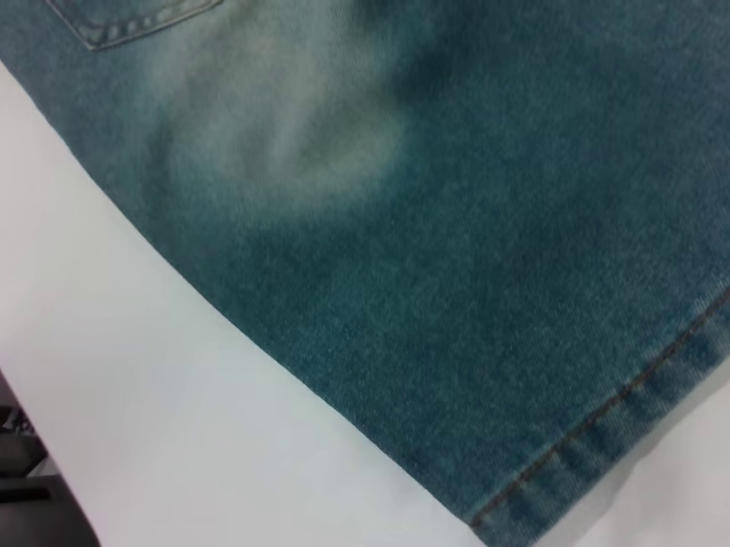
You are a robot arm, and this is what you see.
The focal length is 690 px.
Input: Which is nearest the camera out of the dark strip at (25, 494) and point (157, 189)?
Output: point (157, 189)
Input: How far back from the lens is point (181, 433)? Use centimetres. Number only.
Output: 27.4
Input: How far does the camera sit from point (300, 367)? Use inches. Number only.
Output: 10.3
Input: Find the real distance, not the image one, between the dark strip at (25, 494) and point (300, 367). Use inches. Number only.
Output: 20.0
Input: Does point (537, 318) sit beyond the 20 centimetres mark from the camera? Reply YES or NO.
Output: YES
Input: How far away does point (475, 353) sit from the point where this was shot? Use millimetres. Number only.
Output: 243
